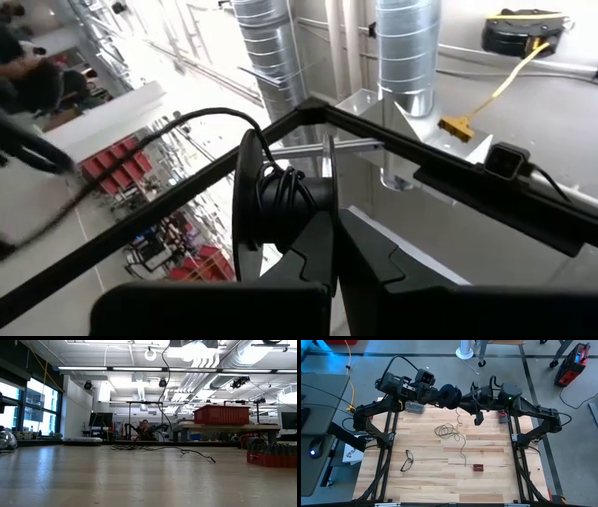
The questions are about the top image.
> what is distance of the wound hub at (x=284, y=201) to the camera
In cm, please. Tell me briefly.
Approximately 12.4 cm.
> Let me know the depth of pixel (x=436, y=136). In cm, please. Tell me briefly.
Looks like 173.3 cm.
> What's the z-distance of pixel (x=356, y=285) from the camera (cm)? Tell me briefly.
7.3 cm from the camera.
